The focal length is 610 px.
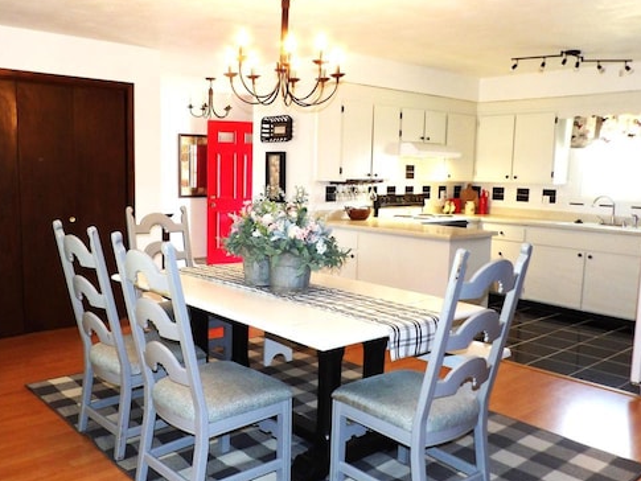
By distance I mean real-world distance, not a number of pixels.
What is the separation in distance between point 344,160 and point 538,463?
130 inches

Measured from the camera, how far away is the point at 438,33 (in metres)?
4.51

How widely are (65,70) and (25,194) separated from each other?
1.00m

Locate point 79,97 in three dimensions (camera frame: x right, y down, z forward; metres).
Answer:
(-1.91, -1.14, 4.75)

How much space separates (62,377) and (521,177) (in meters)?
4.92

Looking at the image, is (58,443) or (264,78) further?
(264,78)

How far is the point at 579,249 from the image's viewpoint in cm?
579

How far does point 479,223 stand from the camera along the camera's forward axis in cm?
650

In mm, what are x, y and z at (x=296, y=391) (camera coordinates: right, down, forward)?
(-144, 899, 3633)

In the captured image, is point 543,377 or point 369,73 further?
point 369,73

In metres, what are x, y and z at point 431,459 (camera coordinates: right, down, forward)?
(0.51, 1.01, 2.85)

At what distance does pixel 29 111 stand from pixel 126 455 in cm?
292

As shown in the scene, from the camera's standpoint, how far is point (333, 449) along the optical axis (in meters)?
2.52

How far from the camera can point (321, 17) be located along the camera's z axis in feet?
13.2

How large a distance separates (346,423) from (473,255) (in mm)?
2707

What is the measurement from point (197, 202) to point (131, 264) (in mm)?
6145

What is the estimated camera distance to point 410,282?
16.5 ft

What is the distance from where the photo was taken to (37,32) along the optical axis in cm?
439

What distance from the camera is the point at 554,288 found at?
596cm

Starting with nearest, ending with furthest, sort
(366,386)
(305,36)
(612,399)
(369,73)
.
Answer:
(366,386)
(612,399)
(305,36)
(369,73)

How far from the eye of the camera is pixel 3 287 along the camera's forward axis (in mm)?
4520

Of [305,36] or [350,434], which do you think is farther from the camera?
[305,36]

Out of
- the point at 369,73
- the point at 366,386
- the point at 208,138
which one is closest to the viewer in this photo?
the point at 366,386
